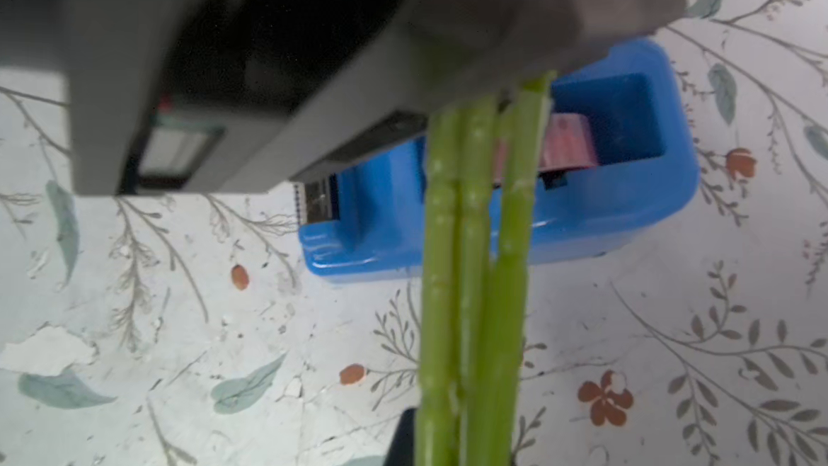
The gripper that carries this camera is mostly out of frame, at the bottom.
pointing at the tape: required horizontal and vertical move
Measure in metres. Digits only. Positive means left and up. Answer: (-0.031, 0.037)
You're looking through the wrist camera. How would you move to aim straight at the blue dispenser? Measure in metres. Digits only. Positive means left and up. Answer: (-0.044, 0.027)
